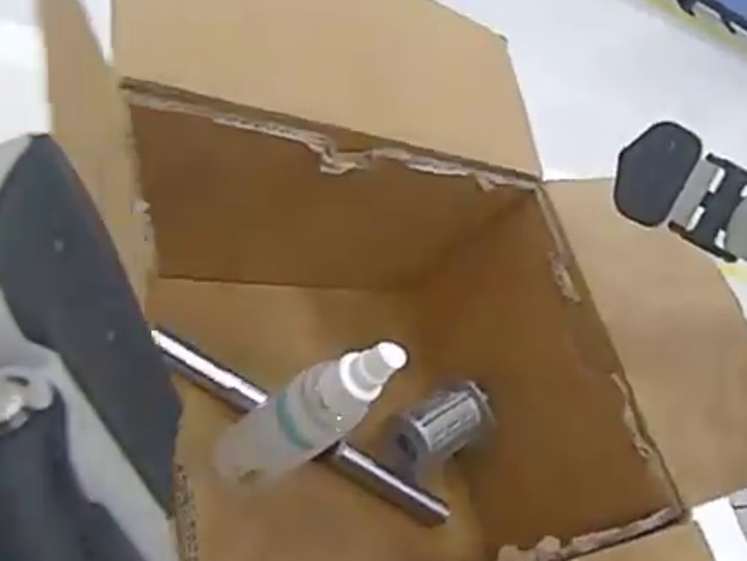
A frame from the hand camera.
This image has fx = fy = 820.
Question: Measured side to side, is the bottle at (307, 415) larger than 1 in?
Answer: yes

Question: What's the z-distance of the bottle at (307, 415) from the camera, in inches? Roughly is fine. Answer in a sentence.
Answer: The distance between the lens and the bottle at (307, 415) is 16 in.

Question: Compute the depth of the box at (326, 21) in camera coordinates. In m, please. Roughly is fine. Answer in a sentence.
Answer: The box at (326, 21) sits 0.48 m from the camera.

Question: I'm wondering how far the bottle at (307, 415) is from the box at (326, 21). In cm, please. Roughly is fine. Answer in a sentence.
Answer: The distance of the box at (326, 21) from the bottle at (307, 415) is about 22 cm.

